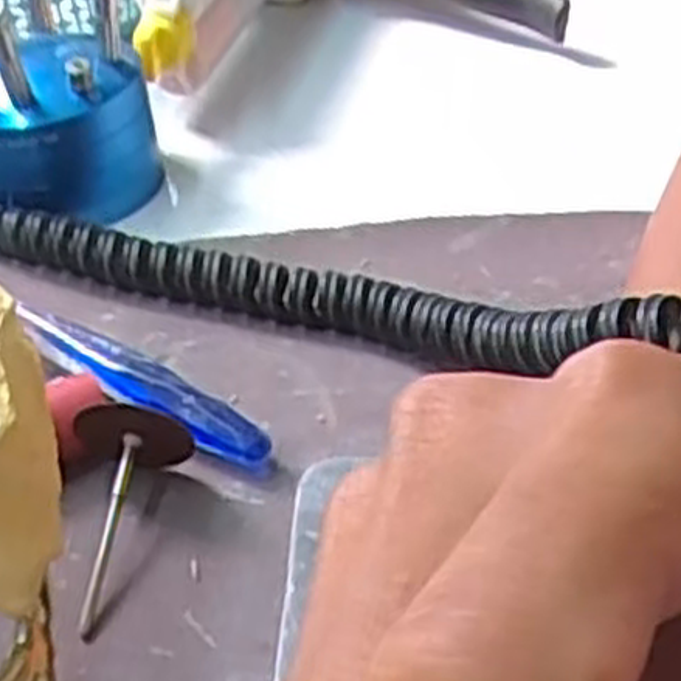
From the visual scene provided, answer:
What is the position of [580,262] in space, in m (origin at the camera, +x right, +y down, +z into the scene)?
(0.063, -0.020, 0.313)

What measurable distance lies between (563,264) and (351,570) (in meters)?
0.200

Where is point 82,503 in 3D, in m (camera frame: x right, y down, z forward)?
(-0.056, 0.035, 0.260)

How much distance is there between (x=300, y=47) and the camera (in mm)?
475

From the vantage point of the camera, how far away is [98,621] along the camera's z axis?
0.235m

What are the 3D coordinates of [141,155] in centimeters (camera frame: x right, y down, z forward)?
(-5.8, -5.4, 35.6)

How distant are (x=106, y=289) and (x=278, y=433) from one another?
76mm

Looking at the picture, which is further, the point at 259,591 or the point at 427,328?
the point at 427,328

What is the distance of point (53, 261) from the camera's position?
327 mm

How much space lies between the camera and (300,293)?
29.9cm

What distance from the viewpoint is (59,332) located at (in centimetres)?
29.2

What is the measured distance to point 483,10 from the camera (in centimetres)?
41.9

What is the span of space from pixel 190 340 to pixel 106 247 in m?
0.038

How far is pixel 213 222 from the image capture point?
0.353 meters

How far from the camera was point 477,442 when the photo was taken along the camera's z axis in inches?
5.22

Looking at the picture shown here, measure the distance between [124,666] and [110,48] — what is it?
0.189 m

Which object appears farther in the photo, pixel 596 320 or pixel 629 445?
pixel 596 320

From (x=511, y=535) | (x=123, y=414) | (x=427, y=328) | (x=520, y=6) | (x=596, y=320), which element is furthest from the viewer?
(x=520, y=6)

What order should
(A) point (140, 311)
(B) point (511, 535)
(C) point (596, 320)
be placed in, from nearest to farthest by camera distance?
(B) point (511, 535) < (C) point (596, 320) < (A) point (140, 311)

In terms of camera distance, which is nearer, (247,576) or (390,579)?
(390,579)

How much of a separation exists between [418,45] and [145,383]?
225 mm

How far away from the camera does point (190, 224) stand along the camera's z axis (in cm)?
35.5

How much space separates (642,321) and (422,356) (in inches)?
2.97
